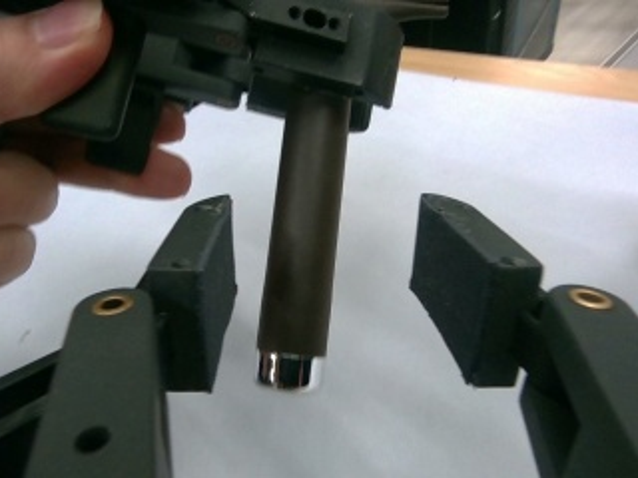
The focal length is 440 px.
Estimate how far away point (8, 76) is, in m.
0.092
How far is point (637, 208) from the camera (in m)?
0.220
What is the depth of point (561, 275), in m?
0.198
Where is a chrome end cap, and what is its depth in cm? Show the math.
Location: (290, 371)
Edges: (258, 369), (319, 373)
Apparent size = sqrt((319 - 258)^2 + (373 - 369)^2) = 61 px
Real size ≈ 1.5 cm
Depth = focal length * real size / apparent size = 440 * 1.5 / 61 = 10.8 cm
